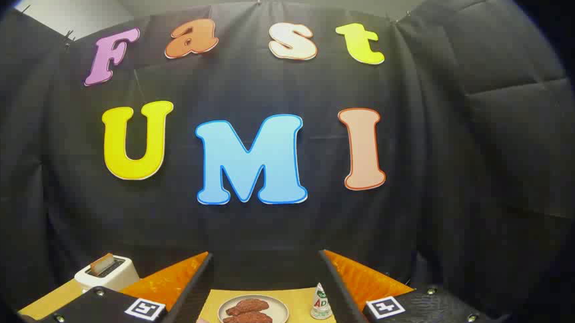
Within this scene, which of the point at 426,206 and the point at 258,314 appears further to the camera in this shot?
the point at 426,206

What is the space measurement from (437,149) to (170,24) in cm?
114.7

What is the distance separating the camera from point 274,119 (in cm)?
63.4

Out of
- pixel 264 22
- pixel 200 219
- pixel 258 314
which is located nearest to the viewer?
pixel 258 314

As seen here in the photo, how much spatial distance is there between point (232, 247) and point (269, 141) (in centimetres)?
38.7

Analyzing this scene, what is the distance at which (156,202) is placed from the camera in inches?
23.17

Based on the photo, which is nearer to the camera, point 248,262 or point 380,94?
point 248,262

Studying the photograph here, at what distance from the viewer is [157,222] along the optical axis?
0.58 meters

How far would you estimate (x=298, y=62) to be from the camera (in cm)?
65.8

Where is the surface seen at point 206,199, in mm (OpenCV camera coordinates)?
(-239, 130, 610)

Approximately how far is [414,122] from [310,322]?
0.80 metres

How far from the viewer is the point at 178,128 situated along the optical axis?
0.61 metres

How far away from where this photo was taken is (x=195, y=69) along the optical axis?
2.027 feet

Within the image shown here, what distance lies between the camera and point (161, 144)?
59.8 centimetres

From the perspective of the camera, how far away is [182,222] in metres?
0.60

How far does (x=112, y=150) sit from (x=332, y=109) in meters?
0.75

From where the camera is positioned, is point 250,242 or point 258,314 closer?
point 258,314

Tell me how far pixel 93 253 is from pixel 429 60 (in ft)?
5.34

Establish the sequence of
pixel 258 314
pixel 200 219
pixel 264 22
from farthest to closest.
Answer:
pixel 264 22, pixel 200 219, pixel 258 314

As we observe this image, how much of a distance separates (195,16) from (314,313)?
1.21 meters

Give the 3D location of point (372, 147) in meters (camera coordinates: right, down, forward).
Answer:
(0.273, -0.052, 0.660)

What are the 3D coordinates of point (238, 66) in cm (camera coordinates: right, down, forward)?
(-15.3, -35.8, 63.5)

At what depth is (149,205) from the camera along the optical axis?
1.917 feet
